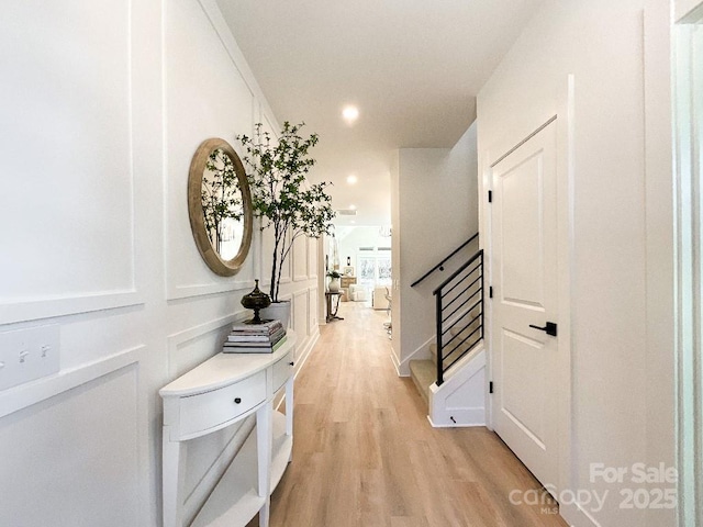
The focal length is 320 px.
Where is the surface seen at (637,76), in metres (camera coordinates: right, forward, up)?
(1.04, 1.17, 0.68)

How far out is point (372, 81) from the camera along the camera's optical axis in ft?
8.01

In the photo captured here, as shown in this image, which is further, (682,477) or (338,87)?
(338,87)

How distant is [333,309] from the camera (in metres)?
8.72

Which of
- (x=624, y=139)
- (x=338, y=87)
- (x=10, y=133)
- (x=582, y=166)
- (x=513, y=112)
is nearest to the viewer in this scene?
(x=10, y=133)

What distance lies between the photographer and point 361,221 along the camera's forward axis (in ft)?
32.2

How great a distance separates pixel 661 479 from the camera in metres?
1.09

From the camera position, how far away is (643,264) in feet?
3.80

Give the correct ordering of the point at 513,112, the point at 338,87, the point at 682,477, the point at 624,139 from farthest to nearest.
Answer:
the point at 338,87 → the point at 513,112 → the point at 624,139 → the point at 682,477

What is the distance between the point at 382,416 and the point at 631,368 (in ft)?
6.17

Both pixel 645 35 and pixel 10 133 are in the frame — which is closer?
pixel 10 133

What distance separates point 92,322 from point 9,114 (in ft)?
1.76

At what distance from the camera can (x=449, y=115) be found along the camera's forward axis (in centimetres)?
302

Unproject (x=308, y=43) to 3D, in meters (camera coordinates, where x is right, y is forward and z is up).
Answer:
(-0.27, 2.02, 1.39)

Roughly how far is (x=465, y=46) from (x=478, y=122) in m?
0.71

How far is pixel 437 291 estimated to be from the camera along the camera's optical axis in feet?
8.22

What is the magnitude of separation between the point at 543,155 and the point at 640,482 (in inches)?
59.8

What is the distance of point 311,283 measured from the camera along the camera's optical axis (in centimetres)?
511

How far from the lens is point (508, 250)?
86.0 inches

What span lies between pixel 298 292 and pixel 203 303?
8.18 feet

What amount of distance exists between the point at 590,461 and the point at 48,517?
1.93m

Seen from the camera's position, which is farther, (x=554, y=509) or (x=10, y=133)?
(x=554, y=509)

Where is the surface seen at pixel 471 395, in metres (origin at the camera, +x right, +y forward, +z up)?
(0.93, 2.48, -1.03)
